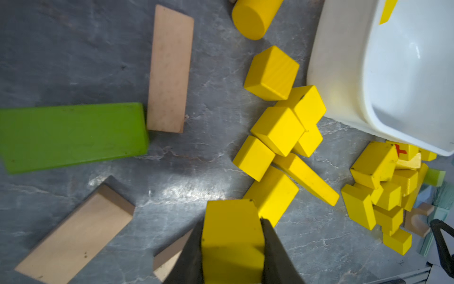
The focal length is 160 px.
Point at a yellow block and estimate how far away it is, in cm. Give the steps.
Pixel: (232, 243)
Endpoints: (201, 241), (264, 241)
Span in pixels = 264 - 201 = 63 px
Real span ≈ 2.8 cm
Depth = focal length × real span / span in pixels = 160 × 2.8 / 63 = 7.1 cm
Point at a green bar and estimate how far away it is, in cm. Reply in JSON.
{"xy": [71, 137], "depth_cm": 8.2}
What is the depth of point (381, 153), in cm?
22.0
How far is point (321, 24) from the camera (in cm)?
15.7
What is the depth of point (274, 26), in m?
0.15
